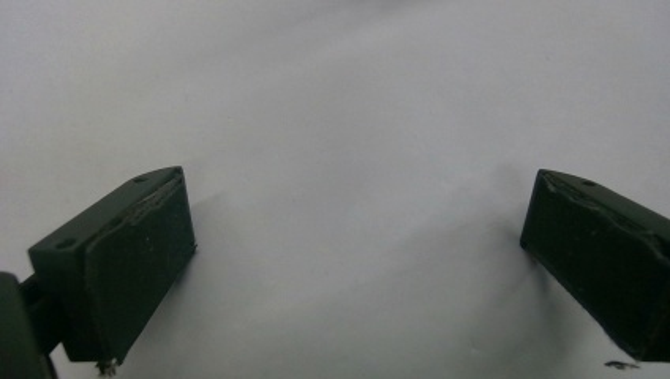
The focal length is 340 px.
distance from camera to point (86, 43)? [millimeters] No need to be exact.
140
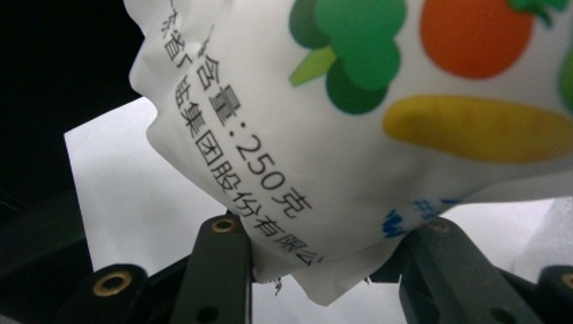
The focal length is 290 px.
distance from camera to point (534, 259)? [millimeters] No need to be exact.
143
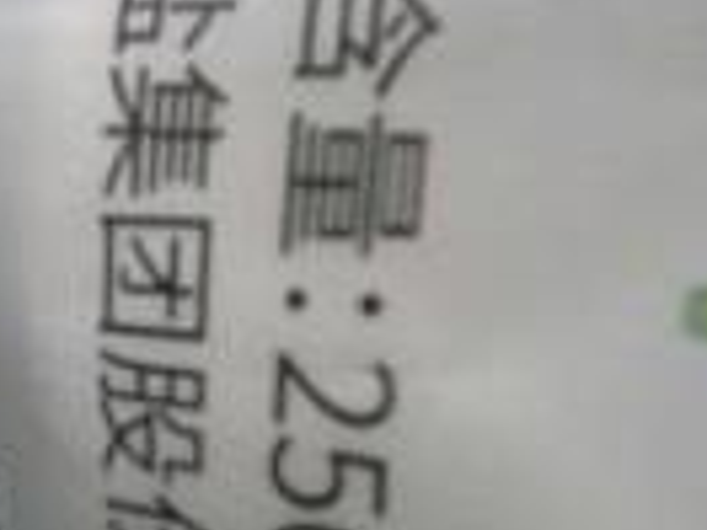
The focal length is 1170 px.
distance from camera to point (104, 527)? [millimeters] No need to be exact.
70
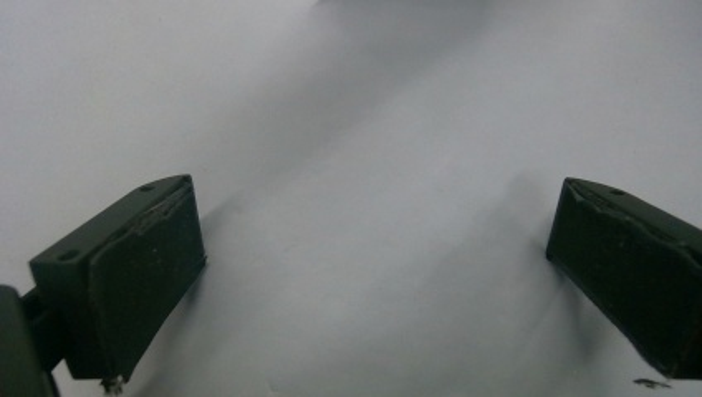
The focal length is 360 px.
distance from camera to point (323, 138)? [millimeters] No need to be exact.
111
